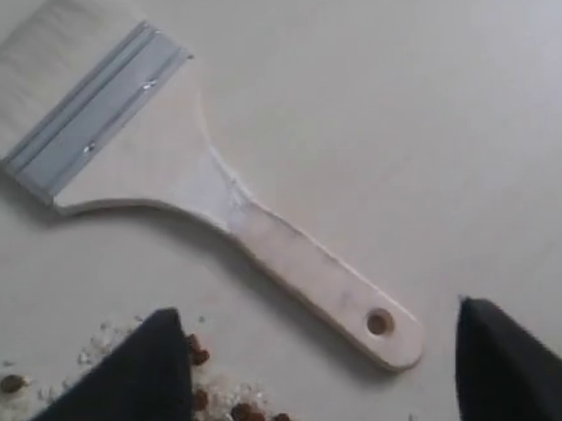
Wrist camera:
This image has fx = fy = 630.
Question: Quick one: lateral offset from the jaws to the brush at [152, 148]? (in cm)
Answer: The TCP must translate sideways to align with the brush at [152, 148], by 7.6cm to the left.

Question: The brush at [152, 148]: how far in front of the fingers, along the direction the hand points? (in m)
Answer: Along the gripper's pointing direction, the brush at [152, 148] lies ahead of the fingertips by 0.174m.

